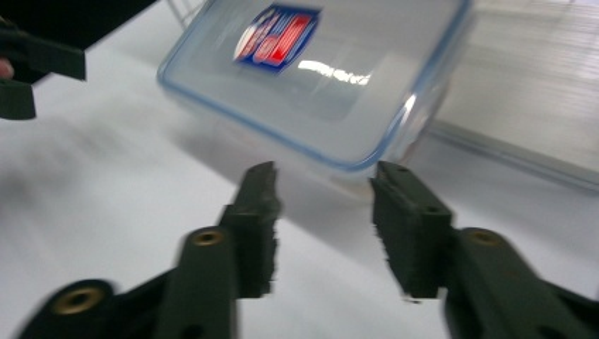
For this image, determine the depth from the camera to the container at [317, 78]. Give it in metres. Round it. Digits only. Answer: 0.18
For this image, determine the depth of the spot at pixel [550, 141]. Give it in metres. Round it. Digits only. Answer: 0.19
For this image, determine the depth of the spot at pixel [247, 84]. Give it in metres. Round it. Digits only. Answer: 0.19
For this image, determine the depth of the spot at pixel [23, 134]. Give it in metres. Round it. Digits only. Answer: 0.33
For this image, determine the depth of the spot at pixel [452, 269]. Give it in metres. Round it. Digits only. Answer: 0.07
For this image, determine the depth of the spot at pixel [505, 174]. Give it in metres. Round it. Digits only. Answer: 0.19
